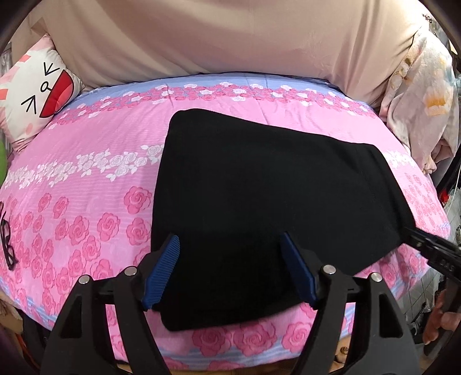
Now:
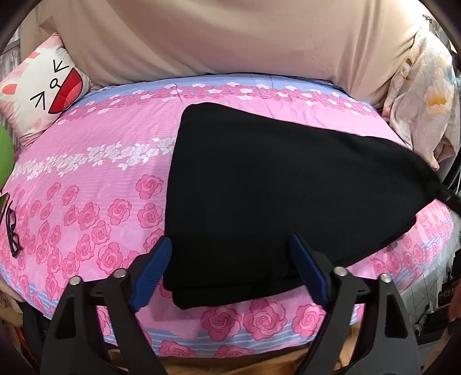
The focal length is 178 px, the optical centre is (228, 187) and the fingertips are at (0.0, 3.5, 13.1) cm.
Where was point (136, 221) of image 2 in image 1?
[125, 237]
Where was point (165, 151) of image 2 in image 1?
[153, 161]
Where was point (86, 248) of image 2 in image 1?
[78, 264]
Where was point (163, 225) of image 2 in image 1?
[151, 242]
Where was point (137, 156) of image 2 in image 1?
[125, 166]
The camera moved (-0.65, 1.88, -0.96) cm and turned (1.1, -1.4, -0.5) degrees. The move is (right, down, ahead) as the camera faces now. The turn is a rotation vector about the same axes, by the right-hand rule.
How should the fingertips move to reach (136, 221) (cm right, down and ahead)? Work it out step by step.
Same point in image 1: (125, 237)
Lens distortion: too large to triangulate
Estimated depth ≈ 17.4 cm
Right of the camera ≈ -10.2 cm
Down from the camera ≈ 3.6 cm
From the fingertips = (right, down, depth) − fingertips = (-10.2, 3.6, 17.4) − (0.0, 3.5, 13.1) = (-10.2, 0.1, 4.3) cm
Is that point where the fingertips would close? no
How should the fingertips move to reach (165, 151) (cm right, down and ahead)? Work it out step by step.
Same point in image 1: (153, 161)
Lens distortion: small
With the camera's turn undone = (153, 161) rotated by (-1.1, 1.4, 0.5) degrees = (158, 164)
Shift in y = 164 − 151 = 13 px
Pixels from centre = 164 − 187 = -23 px
Depth = (focal length × move down − pixels from centre × move ahead) ÷ shift = (178 × 1.88 − (-23) × (-0.96)) ÷ 13 = (334.64 − 22.08) ÷ 13 = 312.56 ÷ 13 = 24.0 cm
Right of the camera ≈ -9.2 cm
Down from the camera ≈ -5.2 cm
From the fingertips = (right, down, depth) − fingertips = (-9.2, -5.2, 24.0) − (0.0, 3.5, 13.1) = (-9.2, -8.7, 10.9) cm
Is that point where the fingertips would close? no
